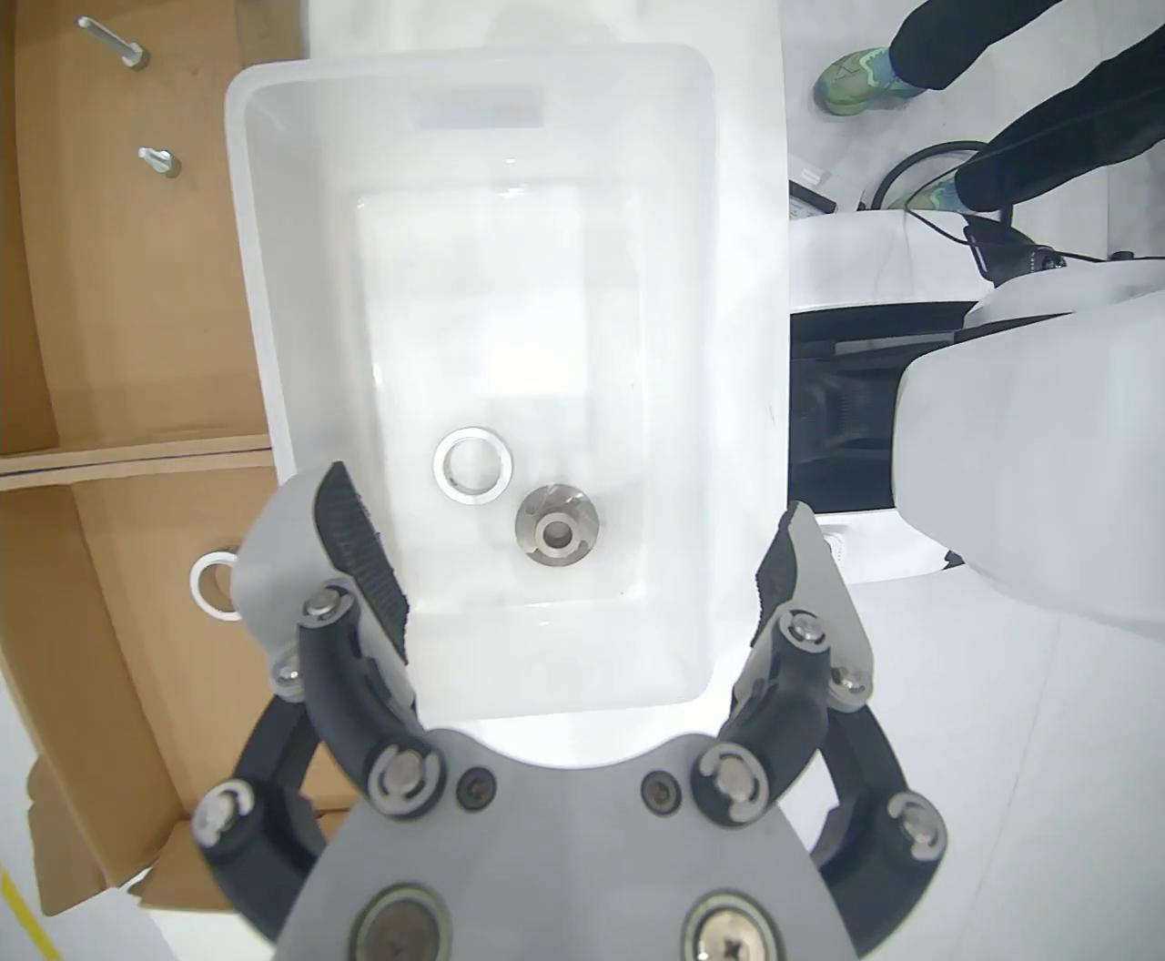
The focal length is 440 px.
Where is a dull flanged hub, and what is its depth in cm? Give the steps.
Position in the image: (555, 531)
Endpoints: (514, 526), (599, 526)
Apparent size = 599 − 514 = 85 px
True size ≈ 5.6 cm
Depth = focal length × true size / apparent size = 440 × 5.6 / 85 = 29.0 cm
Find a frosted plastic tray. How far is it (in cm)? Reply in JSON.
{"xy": [253, 271], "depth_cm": 17.2}
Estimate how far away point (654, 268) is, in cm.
26.9
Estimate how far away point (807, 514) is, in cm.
10.7
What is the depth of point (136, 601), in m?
0.293
